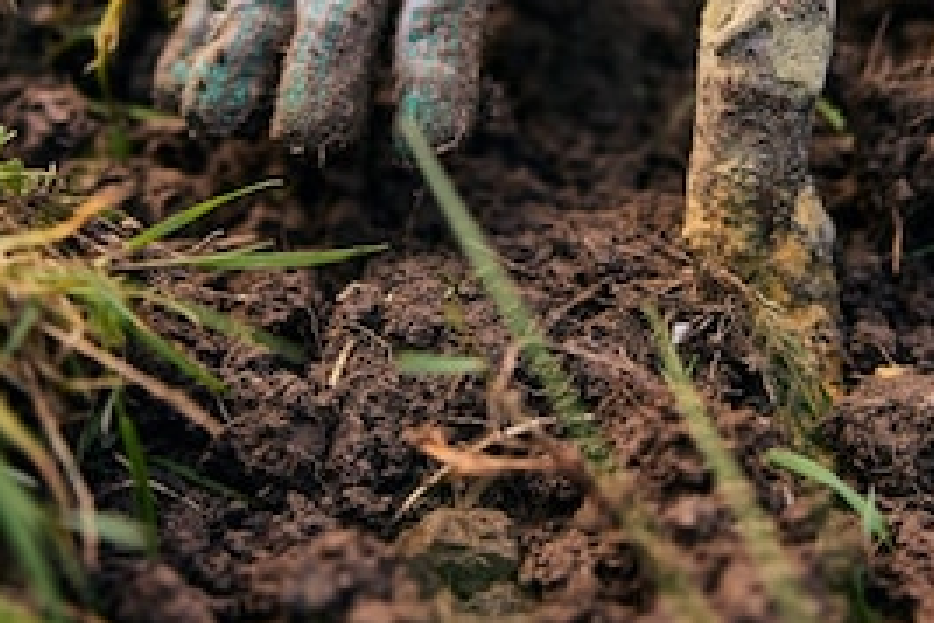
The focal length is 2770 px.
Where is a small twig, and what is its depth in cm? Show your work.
Location: (480, 460)
Edges: (397, 509), (571, 456)
Size in the image = √((571 - 397)² + (509 - 456)²) = 182 px
Real size ≈ 4.5 cm
Distance from the camera = focal length × real size / size in the image = 2770 × 4.5 / 182 = 68.5 cm
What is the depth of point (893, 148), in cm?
78.1
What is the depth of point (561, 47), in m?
0.850
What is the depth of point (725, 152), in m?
0.742
